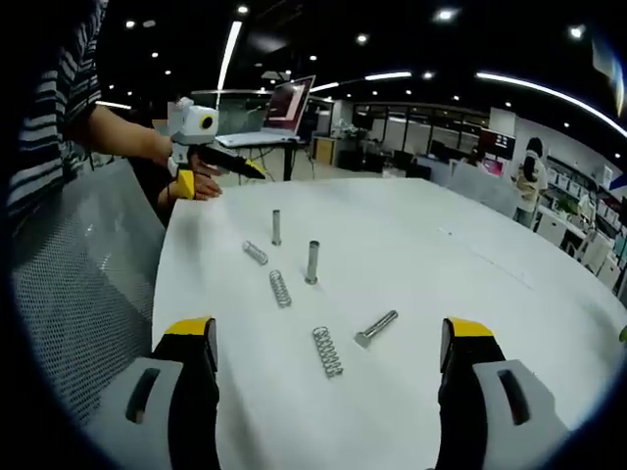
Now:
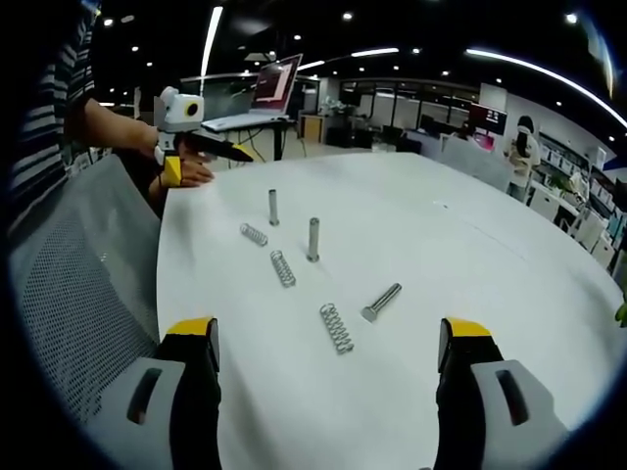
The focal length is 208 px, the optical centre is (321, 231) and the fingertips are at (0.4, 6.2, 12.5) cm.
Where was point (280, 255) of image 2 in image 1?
[279, 275]
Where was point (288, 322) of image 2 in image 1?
[280, 342]
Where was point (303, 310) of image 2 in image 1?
[296, 332]
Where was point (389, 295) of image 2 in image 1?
[384, 322]
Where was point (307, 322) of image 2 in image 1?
[299, 344]
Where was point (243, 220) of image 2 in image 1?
[246, 238]
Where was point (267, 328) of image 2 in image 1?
[259, 345]
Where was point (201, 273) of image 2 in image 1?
[202, 288]
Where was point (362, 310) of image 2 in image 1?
[356, 336]
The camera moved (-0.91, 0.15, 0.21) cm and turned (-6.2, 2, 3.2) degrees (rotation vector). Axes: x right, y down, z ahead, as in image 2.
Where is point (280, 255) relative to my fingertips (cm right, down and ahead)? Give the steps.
Same point in image 1: (279, 275)
Lens distortion: small
Corrected for the turn = (279, 275) rotated by (6.2, -2, -3.2) degrees = (274, 255)
Shift in x = 274 − 280 = -6 px, too small to triangulate
Depth by eye ≈ 26.1 cm
Right of the camera = (x − centre x) × depth ÷ focal length = (280 − 321) × 26.1 ÷ 208 = -5.1 cm
Down from the camera = (y − centre y) × depth ÷ focal length = (255 − 231) × 26.1 ÷ 208 = 3.0 cm
Offset = (right, down, depth) − fingertips = (-5.1, 3.0, 26.1) − (0.4, 6.2, 12.5) = (-5.5, -3.2, 13.6) cm
Would the fingertips close on that exact spot? no
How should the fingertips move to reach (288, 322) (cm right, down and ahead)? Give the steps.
Same point in image 1: (280, 342)
Lens distortion: too large to triangulate
Depth by eye ≈ 18.7 cm
Right of the camera ≈ -3.2 cm
Down from the camera ≈ 8.9 cm
Offset = (right, down, depth) − fingertips = (-3.2, 8.9, 18.7) − (0.4, 6.2, 12.5) = (-3.6, 2.7, 6.2) cm
Would the fingertips close on that exact spot? no
